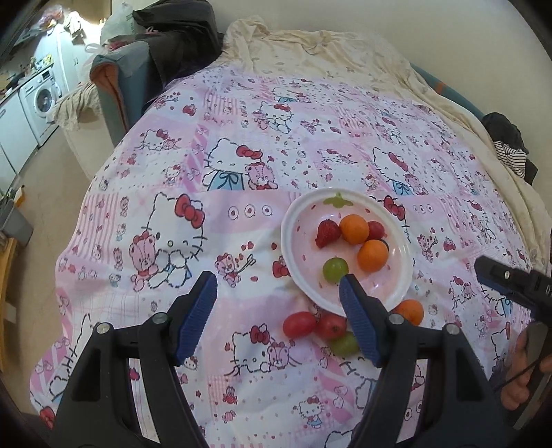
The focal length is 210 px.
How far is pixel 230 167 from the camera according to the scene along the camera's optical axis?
12.01 inches

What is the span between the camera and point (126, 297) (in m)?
0.171

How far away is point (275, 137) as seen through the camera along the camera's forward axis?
38.7 centimetres

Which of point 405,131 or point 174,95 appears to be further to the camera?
point 405,131

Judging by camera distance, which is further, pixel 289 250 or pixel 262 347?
pixel 289 250

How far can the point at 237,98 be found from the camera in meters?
0.458

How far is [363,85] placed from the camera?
773mm

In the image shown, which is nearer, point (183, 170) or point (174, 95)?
point (183, 170)

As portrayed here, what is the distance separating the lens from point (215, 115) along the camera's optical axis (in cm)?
38.0

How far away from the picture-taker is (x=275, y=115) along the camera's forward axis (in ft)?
1.435

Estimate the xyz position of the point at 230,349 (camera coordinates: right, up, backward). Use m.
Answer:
(-0.045, -0.126, -0.177)

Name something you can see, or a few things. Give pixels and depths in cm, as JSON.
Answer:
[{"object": "plate", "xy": [288, 248], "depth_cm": 25.0}, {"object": "bed", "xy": [310, 145], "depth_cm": 39.7}, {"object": "red tomato", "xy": [299, 324], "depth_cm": 19.4}]

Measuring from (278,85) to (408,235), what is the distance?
1.895 feet

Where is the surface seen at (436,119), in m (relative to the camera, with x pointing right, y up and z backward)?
(0.717, 0.458, -0.671)

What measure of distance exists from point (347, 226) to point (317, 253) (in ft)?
0.175

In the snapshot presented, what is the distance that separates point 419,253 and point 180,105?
1.670 feet

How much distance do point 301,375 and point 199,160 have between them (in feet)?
1.044

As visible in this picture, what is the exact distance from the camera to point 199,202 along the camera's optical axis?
259mm
